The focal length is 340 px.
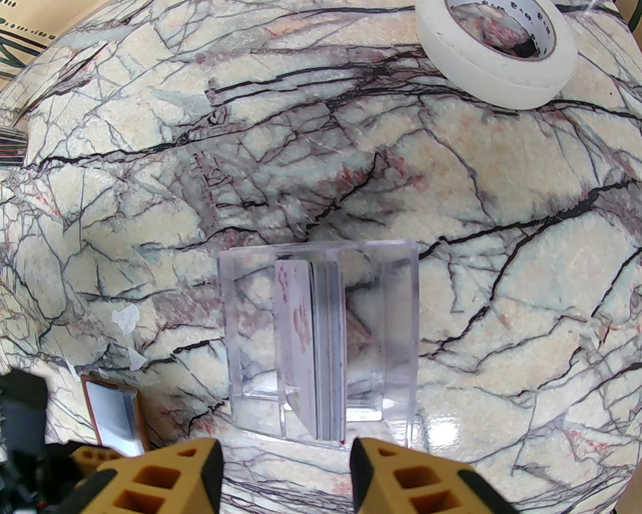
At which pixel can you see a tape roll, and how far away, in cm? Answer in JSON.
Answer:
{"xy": [497, 69], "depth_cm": 13.5}

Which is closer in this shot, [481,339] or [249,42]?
[481,339]

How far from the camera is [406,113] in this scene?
0.186m

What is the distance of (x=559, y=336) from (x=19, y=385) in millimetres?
340

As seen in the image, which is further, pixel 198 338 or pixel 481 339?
pixel 198 338

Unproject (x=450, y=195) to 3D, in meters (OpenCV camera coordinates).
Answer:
(0.095, -0.038, 0.181)

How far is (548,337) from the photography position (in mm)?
161

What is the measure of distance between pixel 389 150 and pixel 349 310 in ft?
0.330

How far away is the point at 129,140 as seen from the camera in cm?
25.0

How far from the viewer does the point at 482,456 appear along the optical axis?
0.174 meters

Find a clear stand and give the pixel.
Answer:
(396,322)

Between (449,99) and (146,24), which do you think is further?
(146,24)

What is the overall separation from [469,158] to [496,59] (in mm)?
66

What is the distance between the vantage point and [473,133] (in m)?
0.174

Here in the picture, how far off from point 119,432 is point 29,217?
0.266 meters

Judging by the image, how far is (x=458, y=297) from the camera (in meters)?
0.181

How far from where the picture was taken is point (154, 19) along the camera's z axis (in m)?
0.245

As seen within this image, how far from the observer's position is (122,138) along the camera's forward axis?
253 millimetres

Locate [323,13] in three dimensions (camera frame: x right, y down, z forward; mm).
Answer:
(25, -183, 198)

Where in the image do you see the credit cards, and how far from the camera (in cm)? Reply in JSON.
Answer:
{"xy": [322, 341], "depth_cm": 14.0}
